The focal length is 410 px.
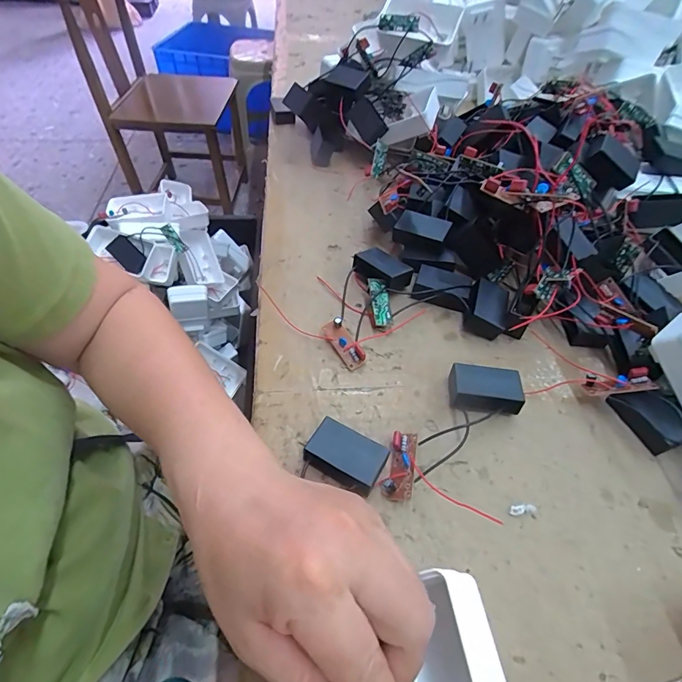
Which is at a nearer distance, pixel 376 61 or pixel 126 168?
pixel 376 61

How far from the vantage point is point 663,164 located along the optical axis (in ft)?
1.372

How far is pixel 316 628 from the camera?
0.472 ft

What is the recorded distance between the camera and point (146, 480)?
0.404 meters

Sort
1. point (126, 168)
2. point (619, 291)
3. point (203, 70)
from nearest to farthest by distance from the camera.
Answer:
1. point (619, 291)
2. point (126, 168)
3. point (203, 70)

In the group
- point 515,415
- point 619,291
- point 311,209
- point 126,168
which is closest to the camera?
point 515,415

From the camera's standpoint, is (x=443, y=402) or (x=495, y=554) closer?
(x=495, y=554)

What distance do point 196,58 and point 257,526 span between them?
7.743 feet

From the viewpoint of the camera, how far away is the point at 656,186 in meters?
0.412

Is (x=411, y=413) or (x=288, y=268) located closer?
(x=411, y=413)

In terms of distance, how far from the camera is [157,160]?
79.14 inches

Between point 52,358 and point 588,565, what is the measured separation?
36.7cm

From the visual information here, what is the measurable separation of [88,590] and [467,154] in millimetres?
482

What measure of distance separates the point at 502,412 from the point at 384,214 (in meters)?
0.204

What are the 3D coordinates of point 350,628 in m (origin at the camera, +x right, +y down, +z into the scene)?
(0.003, 0.103, 0.148)

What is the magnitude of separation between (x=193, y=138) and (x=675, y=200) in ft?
7.059

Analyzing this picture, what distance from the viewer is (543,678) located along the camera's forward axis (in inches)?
8.17

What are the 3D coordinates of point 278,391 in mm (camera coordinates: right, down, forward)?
(-46, 37, 305)

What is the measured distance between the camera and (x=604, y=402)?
311mm

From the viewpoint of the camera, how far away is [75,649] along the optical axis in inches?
10.82

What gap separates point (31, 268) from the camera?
0.765 feet

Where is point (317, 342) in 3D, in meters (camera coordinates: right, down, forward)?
(-0.019, 0.001, 0.335)

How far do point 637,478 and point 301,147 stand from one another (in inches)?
20.10
